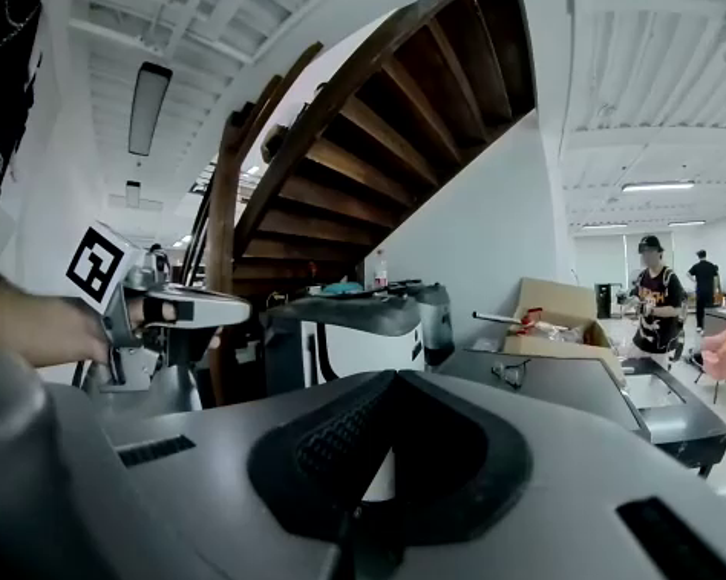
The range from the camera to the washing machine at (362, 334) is 82.7 centimetres.
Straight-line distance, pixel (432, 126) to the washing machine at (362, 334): 127.6 centimetres.
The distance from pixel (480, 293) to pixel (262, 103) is 209.9 centimetres.
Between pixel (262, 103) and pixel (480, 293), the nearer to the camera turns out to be pixel (262, 103).
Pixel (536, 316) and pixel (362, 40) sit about 171.9 centimetres from each other.
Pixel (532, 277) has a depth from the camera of 149.9 centimetres.
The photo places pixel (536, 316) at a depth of 104.5 centimetres.
